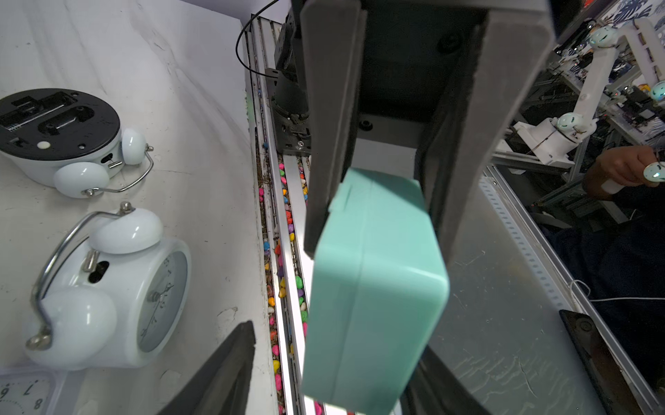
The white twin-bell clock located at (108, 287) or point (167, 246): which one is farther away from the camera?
Point (167, 246).
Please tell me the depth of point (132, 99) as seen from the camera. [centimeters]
Roughly 31.0 cm.
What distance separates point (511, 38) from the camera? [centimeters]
Roughly 6.8 cm.
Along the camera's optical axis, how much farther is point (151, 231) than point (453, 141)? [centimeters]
Roughly 7.6 cm.
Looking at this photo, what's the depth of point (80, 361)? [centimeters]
Roughly 11.8 cm.
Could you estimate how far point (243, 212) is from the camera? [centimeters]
Roughly 28.7 cm.
